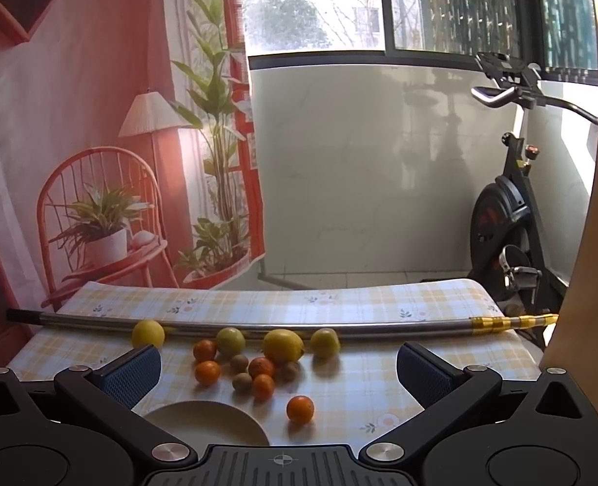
the spot at pixel (x=322, y=155) z distance from camera - 61.8 inches
the spot at pixel (x=352, y=369) distance from lens - 20.4 inches
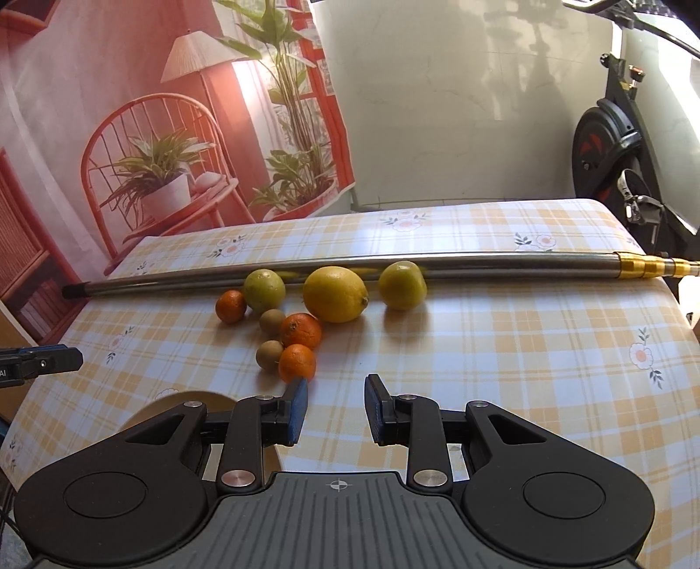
the spot at pixel (x=502, y=398) z distance from camera - 8.8 inches
the spot at pixel (x=536, y=391) distance from lens - 8.6 inches
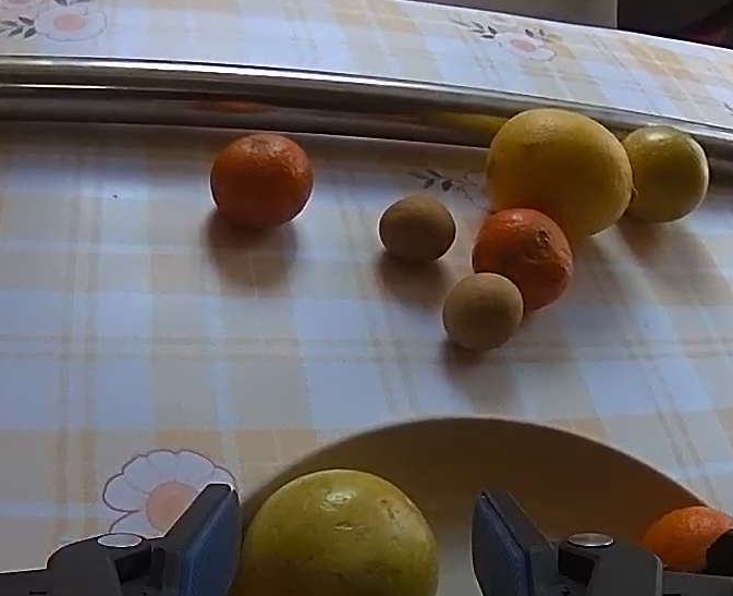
the spot at pixel (x=65, y=540) z distance from camera - 8.0 inches
the spot at pixel (x=328, y=462) distance from lens - 8.3 inches
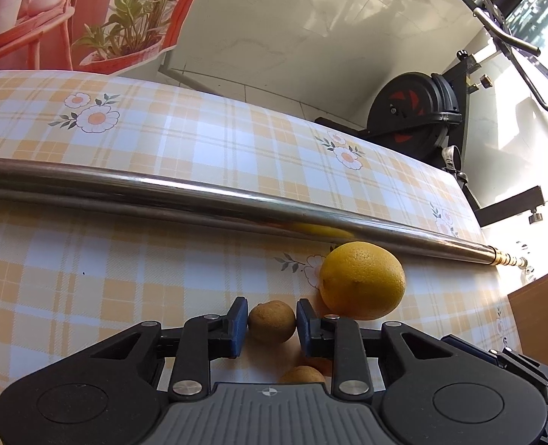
the spot at pixel (x=212, y=131) z distance from camera - 9.7 inches
the spot at pixel (x=190, y=309) distance from lens - 6.1 inches
